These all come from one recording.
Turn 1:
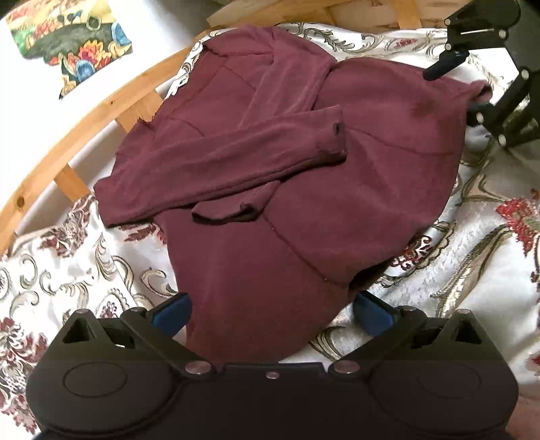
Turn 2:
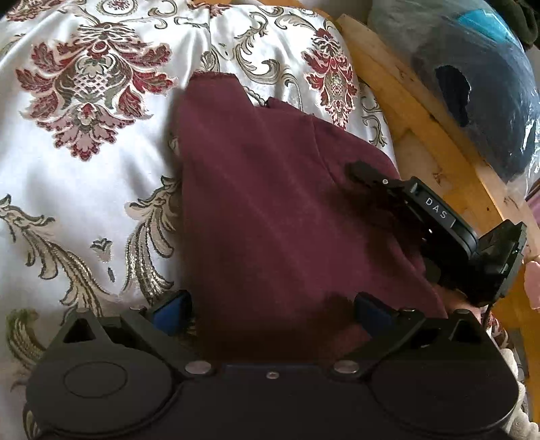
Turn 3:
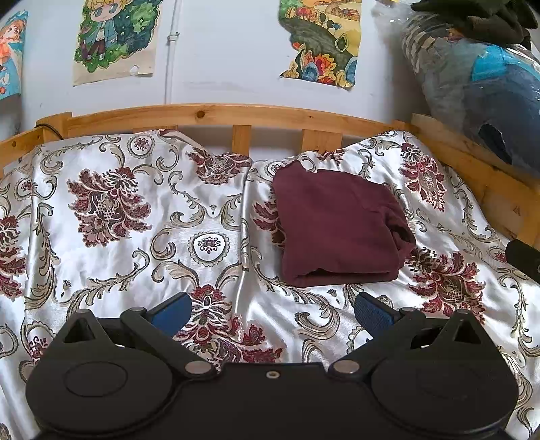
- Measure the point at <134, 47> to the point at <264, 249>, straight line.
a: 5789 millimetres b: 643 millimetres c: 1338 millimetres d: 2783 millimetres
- b
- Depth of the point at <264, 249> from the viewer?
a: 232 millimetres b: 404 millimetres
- b
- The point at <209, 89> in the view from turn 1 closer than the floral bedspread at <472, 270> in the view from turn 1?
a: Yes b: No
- b
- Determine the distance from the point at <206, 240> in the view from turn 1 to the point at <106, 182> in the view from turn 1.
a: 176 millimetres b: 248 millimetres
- b
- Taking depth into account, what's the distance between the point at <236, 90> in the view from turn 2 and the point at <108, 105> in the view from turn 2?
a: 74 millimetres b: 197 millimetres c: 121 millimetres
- c
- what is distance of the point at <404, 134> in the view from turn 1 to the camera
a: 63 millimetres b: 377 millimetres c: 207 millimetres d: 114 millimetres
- c
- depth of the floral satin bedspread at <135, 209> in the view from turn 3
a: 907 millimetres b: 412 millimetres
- b
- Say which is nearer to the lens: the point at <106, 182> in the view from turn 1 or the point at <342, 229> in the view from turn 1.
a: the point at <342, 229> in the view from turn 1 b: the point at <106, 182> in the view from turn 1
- a
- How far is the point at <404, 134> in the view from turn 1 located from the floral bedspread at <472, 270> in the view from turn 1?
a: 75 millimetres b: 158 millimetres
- b
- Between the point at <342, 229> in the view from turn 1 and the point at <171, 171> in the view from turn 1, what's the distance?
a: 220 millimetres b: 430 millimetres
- a
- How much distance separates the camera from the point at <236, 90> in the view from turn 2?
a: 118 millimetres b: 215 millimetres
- b
